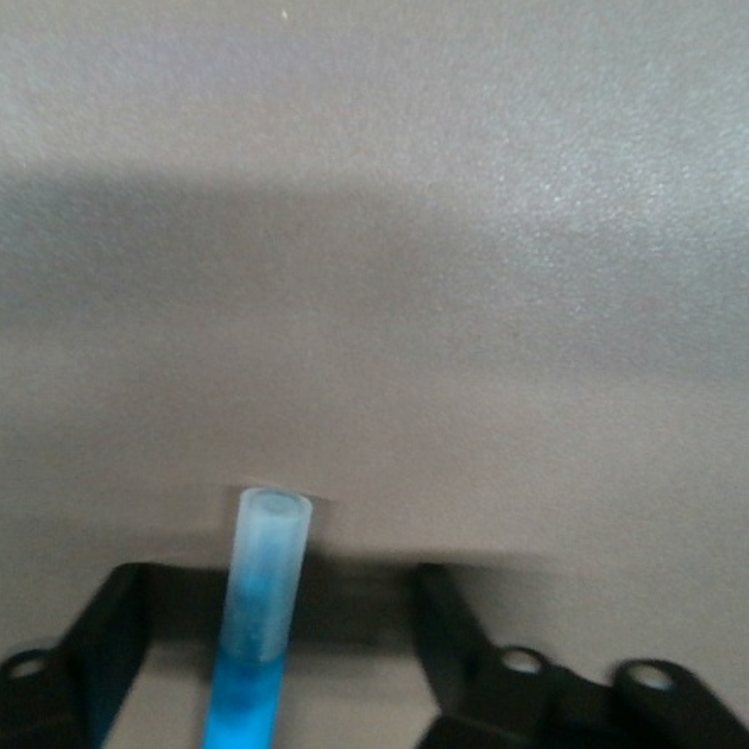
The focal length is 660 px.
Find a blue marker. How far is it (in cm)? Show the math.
Position in the image: (262, 601)
Opposite edges: (223, 618), (289, 629)
Apparent size = sqrt((289 - 223)^2 + (629 - 618)^2) = 67 px
Physical size ≈ 1.5 cm
Depth = focal length * physical size / apparent size = 660 * 1.5 / 67 = 14.8 cm
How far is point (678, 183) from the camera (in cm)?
12.8
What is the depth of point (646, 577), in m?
0.145
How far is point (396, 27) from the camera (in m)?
0.124
